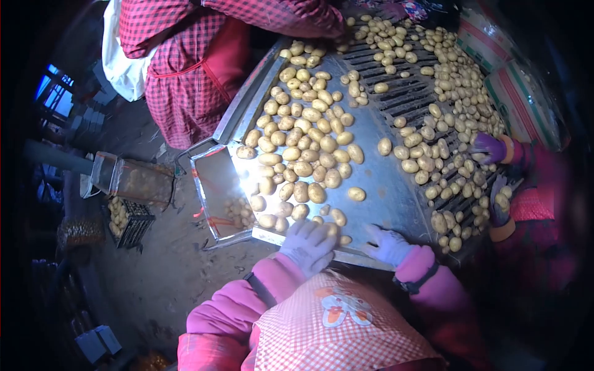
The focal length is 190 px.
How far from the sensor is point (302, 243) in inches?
14.85

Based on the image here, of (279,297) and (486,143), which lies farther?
(486,143)

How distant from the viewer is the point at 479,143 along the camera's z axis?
42.2cm

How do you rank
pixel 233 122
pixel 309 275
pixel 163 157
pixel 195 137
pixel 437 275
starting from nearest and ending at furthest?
pixel 437 275 < pixel 309 275 < pixel 233 122 < pixel 195 137 < pixel 163 157

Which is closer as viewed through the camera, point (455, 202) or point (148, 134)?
point (455, 202)

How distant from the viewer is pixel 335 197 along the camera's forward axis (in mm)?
478

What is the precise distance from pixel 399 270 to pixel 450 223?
10.44 inches

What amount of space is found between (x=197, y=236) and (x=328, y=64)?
1.35m

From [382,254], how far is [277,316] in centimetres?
24.5

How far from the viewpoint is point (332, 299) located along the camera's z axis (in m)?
0.25

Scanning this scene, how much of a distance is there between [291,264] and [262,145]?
0.961ft

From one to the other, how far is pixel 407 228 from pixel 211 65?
663 mm

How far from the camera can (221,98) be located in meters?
0.45

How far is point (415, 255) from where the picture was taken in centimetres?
31.1

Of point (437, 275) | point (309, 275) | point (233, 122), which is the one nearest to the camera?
point (437, 275)

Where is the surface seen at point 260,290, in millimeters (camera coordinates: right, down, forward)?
(-90, 173, 307)

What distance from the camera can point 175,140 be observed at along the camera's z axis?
0.52 m

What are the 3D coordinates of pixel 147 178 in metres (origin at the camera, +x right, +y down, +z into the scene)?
(-1.065, -0.115, 0.911)

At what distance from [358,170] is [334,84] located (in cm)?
27.4

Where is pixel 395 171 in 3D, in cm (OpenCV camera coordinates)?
(23.5, -6.7, 48.0)

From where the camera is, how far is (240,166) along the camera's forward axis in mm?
468

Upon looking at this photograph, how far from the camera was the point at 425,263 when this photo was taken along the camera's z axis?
295 millimetres

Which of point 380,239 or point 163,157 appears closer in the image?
point 380,239
